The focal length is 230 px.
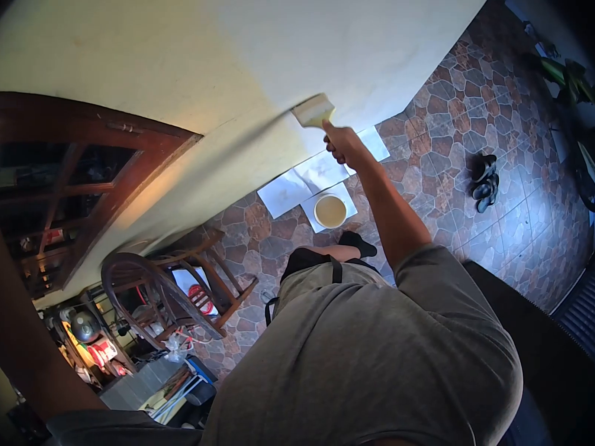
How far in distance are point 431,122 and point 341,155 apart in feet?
3.92

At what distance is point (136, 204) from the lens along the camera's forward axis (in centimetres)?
53.8

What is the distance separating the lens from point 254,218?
149.9cm

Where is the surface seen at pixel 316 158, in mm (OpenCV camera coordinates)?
(122, -398, 1374)

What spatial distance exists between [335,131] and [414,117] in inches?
45.11

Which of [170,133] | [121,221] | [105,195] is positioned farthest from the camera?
[121,221]

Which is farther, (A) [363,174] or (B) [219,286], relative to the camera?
(B) [219,286]

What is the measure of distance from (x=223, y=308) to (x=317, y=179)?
93.0cm

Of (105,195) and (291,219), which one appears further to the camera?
(291,219)

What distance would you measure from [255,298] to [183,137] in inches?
54.92

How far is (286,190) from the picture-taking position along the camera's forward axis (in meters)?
1.41

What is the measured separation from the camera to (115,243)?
72.4cm

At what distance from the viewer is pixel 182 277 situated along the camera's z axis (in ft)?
3.82

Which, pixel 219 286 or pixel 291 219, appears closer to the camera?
pixel 219 286

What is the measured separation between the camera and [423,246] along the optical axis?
0.35 meters

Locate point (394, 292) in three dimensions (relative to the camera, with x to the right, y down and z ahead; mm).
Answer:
(153, 106, 321)

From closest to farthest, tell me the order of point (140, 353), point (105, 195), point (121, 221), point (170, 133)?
point (170, 133), point (105, 195), point (121, 221), point (140, 353)

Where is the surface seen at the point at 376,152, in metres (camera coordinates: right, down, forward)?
(0.493, -0.430, 1.302)

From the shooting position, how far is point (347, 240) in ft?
4.66

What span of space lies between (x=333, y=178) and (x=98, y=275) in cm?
150.3

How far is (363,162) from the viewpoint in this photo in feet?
1.39

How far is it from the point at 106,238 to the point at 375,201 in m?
0.91

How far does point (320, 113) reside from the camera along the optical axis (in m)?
0.51
